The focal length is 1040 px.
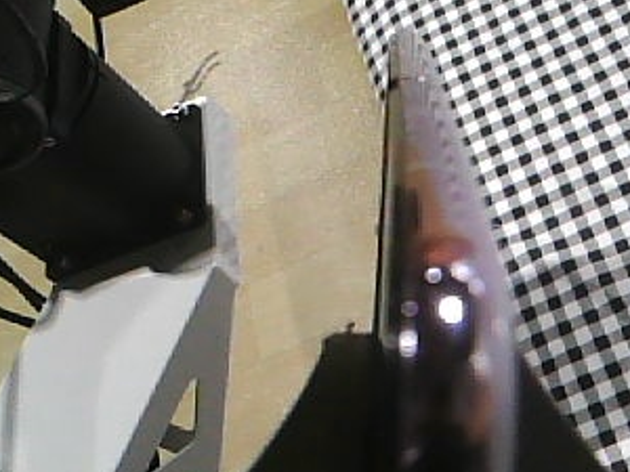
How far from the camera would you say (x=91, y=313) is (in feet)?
1.778

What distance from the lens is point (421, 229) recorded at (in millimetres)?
95

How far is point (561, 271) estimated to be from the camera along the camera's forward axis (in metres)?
0.716

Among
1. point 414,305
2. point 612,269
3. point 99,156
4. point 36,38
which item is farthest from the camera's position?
point 612,269

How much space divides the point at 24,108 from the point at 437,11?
50.8 centimetres

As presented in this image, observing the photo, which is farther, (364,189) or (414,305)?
(364,189)

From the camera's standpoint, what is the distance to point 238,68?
5.427 ft

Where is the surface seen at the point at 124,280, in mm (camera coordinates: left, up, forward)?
(95, -22, 544)

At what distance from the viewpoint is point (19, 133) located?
17.59 inches

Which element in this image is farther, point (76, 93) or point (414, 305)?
point (76, 93)

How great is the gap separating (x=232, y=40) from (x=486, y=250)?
5.350 feet

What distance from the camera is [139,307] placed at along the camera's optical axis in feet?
1.750

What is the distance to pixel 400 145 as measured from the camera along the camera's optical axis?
0.367 feet

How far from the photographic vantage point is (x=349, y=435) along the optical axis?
0.097 m

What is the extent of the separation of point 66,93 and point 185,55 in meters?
1.273

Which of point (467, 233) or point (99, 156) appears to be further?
point (99, 156)

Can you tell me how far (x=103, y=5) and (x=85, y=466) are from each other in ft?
0.877

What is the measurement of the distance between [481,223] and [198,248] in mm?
445

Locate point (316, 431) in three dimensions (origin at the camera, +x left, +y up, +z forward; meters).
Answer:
(0.000, -0.018, 0.098)

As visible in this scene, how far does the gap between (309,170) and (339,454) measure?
4.614ft

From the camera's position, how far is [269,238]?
1.473 m

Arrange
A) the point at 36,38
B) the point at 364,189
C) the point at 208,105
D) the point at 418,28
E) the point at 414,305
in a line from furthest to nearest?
the point at 364,189, the point at 418,28, the point at 208,105, the point at 36,38, the point at 414,305

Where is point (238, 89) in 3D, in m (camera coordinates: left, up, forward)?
(0.118, 0.230, 1.632)
